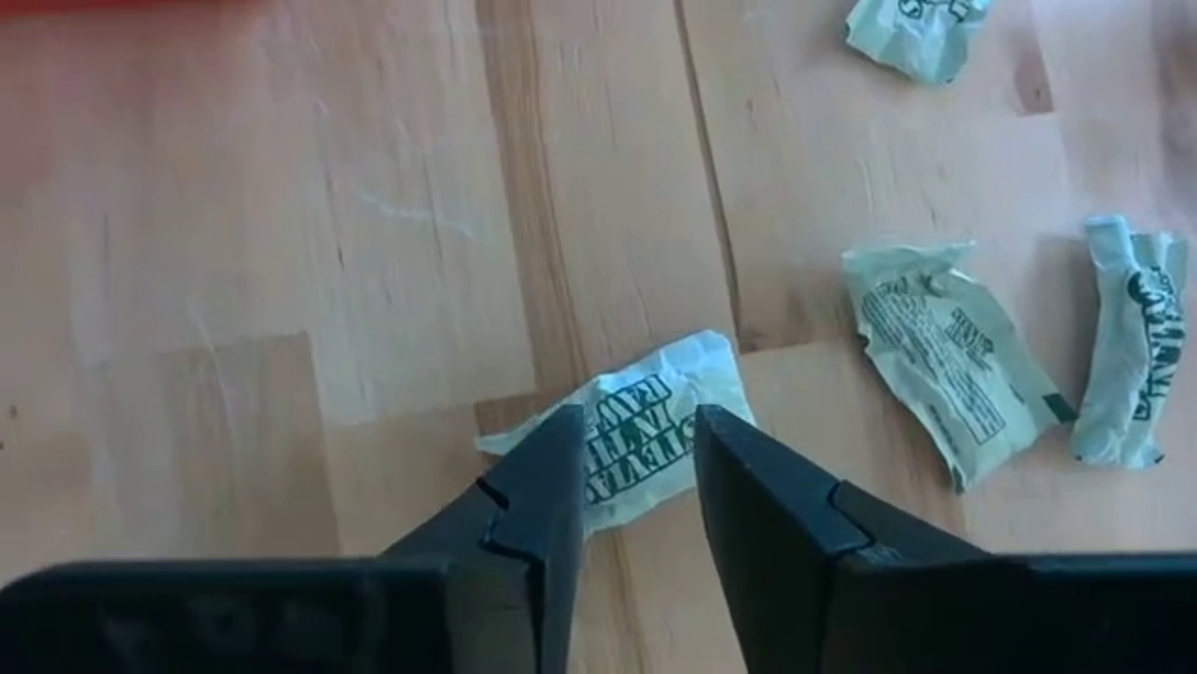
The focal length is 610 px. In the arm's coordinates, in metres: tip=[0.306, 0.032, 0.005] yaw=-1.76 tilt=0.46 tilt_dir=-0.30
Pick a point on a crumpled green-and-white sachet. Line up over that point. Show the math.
Crumpled green-and-white sachet: at (629, 435)
Going straight down, the gripper lands at: (647, 435)
Gap right in the image ≈ -0.003 m
Gap up in the image ≈ 0.000 m
Image right, in the arm's axes = (cos(yaw), sin(yaw)) = (cos(-1.76), sin(-1.76)) = (-0.188, -0.982)
Image up, in the arm's axes = (-sin(yaw), cos(yaw)) = (0.982, -0.188)
Move = gap right * image right + gap up * image up = -0.003 * (-0.188, -0.982) + 0.000 * (0.982, -0.188) = (0.001, 0.003) m
New position = tip + move = (0.306, 0.032) + (0.001, 0.003) = (0.307, 0.035) m
Length of the move = sqrt(0.001^2 + 0.003^2) = 0.003 m
Lined up before moving (within 0.02 m)? 0.003 < 0.02, so yes
